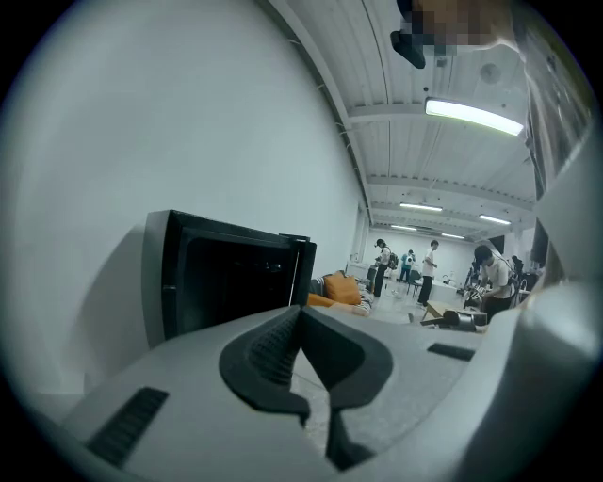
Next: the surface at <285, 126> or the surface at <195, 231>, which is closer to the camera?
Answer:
the surface at <195, 231>
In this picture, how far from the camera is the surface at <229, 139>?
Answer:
around 53.6cm
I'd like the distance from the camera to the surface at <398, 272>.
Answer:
around 436.0cm
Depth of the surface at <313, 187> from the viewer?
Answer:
around 126.9cm
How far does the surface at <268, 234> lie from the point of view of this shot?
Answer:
around 33.7cm
